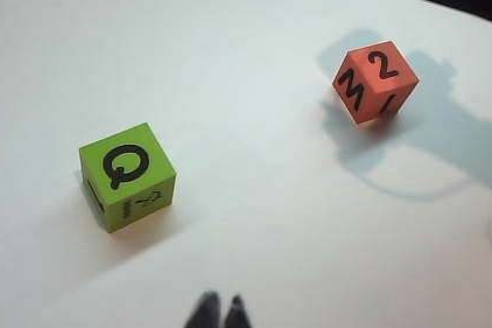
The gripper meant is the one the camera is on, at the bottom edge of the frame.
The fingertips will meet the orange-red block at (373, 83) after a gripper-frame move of 9.3 cm to the right, 13.4 cm down and 35.9 cm forward.
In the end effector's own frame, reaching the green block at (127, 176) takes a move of 9.7 cm to the left, 14.6 cm down and 23.5 cm forward.
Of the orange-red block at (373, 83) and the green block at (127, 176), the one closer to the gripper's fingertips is the green block.
